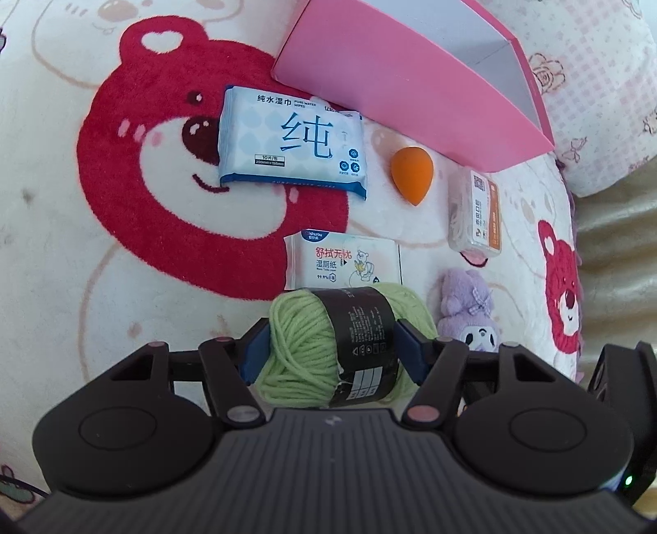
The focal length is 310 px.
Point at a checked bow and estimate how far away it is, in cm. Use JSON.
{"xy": [481, 304], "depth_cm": 25.5}
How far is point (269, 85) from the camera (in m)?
0.23
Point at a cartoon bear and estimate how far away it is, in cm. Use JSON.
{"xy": [198, 250], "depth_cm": 18.4}
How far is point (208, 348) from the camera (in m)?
0.09
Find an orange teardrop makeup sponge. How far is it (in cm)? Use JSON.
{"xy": [411, 173], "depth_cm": 26.1}
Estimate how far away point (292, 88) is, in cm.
24.3
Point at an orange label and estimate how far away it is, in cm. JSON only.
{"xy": [476, 214], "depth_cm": 28.5}
